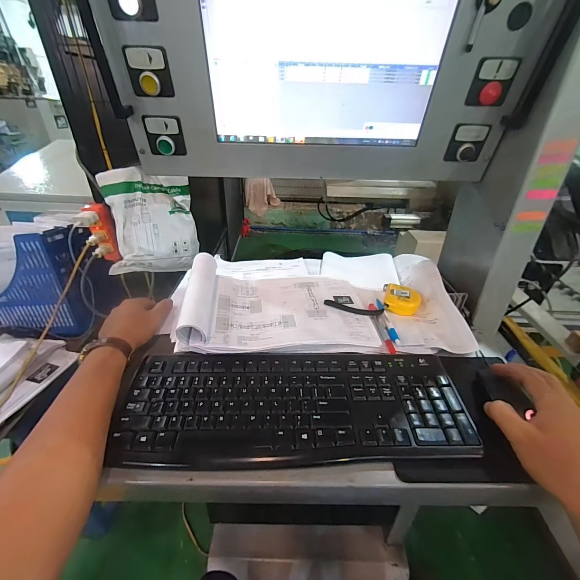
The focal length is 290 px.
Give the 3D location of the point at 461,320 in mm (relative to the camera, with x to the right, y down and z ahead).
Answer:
(288, 52, 489)

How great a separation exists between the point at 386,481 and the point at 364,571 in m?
0.97

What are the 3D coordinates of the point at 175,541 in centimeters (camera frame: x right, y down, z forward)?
(-42.4, 93.3, 107.8)

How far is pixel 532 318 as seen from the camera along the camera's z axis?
42.67 inches

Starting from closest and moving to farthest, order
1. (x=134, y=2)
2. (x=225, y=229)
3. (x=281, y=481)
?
(x=281, y=481)
(x=134, y=2)
(x=225, y=229)

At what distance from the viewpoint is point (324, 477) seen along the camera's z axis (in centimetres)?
32.0

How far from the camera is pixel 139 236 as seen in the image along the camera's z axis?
70.1cm

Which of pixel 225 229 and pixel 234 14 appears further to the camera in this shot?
pixel 225 229

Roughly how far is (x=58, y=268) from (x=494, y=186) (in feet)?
3.49

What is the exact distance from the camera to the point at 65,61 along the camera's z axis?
0.65 metres

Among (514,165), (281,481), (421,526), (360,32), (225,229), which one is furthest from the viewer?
(225,229)

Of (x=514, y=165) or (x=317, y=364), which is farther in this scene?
(x=514, y=165)

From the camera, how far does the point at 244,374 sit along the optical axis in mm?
405

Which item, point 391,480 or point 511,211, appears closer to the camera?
point 391,480

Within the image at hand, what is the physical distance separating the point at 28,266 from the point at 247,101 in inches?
30.96

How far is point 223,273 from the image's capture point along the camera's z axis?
0.62 meters

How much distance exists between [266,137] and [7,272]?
33.59 inches

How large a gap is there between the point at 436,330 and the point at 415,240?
1.13 metres

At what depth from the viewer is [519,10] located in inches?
15.25

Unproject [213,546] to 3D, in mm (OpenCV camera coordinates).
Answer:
(-266, 891, 1008)

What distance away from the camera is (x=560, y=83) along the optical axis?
0.39 m

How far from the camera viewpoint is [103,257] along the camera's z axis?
2.698ft

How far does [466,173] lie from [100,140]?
2.802 ft
